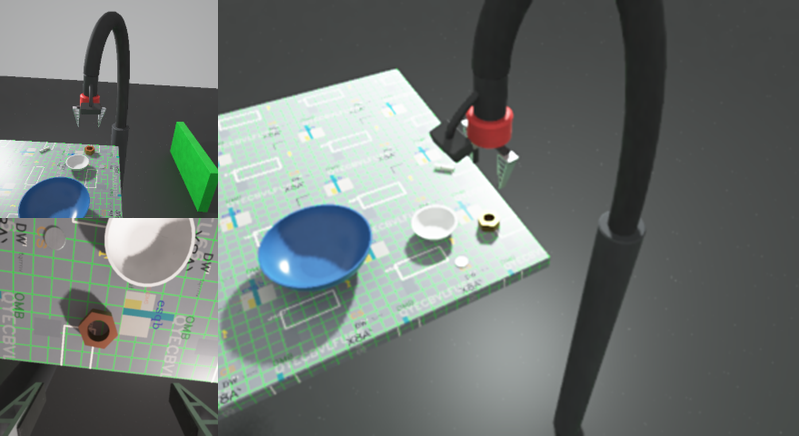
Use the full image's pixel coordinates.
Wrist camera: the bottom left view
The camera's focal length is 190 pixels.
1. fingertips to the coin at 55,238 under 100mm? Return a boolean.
False
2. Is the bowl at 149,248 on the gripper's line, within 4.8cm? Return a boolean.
False
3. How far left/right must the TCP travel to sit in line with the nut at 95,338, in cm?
About 1.4cm left, I think.
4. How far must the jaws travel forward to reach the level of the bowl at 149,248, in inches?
Looks like 4.8in.
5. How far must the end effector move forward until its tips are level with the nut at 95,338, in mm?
The nut at 95,338 is 110mm ahead.
